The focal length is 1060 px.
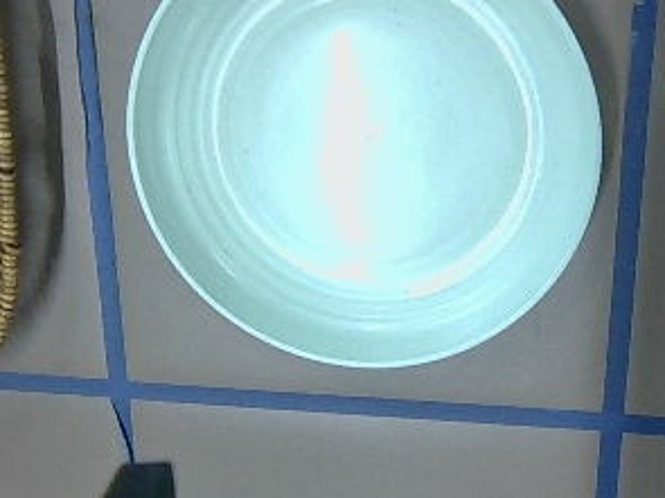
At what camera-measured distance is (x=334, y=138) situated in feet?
1.478

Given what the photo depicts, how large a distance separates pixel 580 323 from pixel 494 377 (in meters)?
0.047

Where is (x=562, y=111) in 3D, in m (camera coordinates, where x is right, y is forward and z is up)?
(0.093, 0.419, 0.055)

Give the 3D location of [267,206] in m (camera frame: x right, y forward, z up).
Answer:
(-0.028, 0.466, 0.019)

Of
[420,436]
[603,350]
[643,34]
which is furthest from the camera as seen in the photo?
[420,436]

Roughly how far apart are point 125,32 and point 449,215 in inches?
6.33

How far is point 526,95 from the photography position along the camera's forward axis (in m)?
0.424

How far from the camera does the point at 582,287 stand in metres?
0.458

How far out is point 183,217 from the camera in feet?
1.523

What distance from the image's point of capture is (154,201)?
0.460 meters

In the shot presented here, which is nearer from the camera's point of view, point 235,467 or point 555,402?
point 555,402

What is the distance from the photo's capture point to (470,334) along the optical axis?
0.450m

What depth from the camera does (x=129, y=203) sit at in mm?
489

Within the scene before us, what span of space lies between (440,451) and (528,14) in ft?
0.695

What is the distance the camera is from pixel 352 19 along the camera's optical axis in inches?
16.97

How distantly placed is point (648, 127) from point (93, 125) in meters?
0.243

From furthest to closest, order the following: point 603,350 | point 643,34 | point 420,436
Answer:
point 420,436 → point 603,350 → point 643,34

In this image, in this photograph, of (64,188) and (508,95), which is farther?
(64,188)

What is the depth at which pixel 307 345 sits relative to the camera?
46.7 centimetres

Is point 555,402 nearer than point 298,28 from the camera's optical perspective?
No

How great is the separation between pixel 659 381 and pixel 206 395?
213 mm

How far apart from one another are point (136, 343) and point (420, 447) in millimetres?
144

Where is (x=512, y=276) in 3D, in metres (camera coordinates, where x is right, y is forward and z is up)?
(0.077, 0.444, -0.012)
